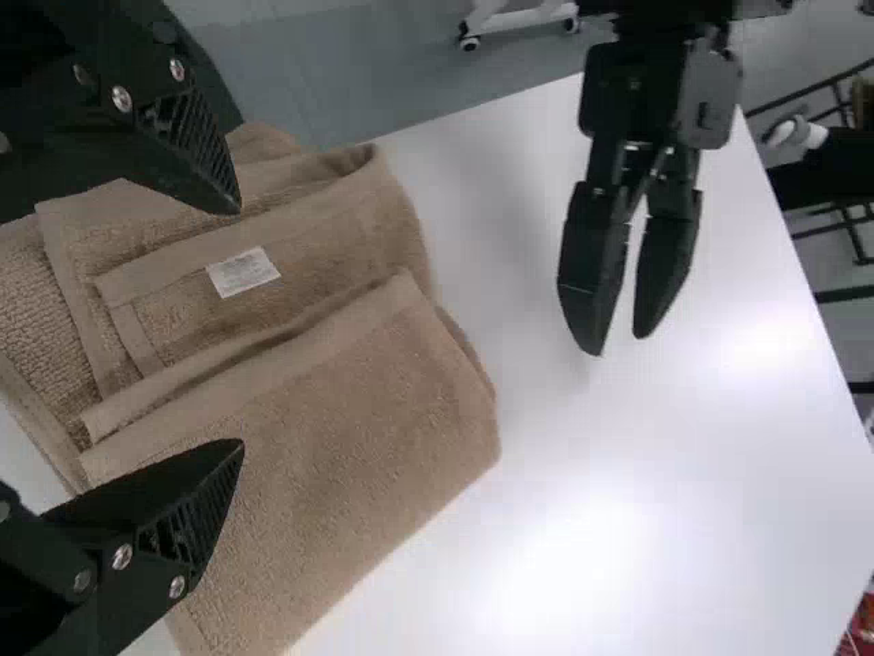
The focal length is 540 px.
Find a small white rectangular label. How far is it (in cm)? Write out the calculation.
Position in the image: (245, 274)
Opposite edges: (213, 283), (270, 261)
Span in the image = √((270 − 213)² + (283 − 261)²) = 61 px
Actual span ≈ 2.9 cm
Depth = focal length × actual span / span in the image = 540 × 2.9 / 61 = 25.7 cm
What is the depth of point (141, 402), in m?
0.22
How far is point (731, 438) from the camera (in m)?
0.48
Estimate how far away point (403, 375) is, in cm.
26.9
